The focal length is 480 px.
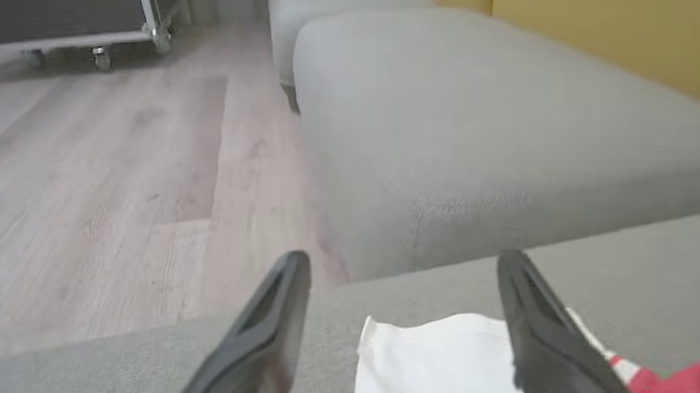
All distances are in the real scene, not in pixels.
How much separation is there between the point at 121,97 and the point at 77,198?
82.2 cm

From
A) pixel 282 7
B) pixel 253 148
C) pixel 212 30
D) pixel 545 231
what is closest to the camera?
pixel 545 231

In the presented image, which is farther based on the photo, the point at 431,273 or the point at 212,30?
the point at 212,30

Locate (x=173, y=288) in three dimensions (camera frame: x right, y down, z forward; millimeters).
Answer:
(-332, 176, 933)

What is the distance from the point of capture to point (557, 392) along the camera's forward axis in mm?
69

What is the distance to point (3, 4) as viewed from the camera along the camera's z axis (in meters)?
2.102

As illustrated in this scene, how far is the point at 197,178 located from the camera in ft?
4.369

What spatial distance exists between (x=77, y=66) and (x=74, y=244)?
166.9 cm

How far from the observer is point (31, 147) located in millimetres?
1585

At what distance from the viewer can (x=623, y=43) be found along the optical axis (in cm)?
92.2

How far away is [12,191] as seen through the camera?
1329mm

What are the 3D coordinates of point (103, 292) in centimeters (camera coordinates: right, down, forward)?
(-46.2, 18.3, 93.7)

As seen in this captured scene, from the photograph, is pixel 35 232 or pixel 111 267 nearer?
pixel 111 267

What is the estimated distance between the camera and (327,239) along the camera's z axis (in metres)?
1.049

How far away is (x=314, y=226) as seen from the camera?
1.093m

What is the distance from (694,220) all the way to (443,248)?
0.238 metres

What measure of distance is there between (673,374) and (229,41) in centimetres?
278.5

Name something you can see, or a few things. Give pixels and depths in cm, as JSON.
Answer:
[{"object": "wood floor", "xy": [17, 177], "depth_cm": 140.2}]
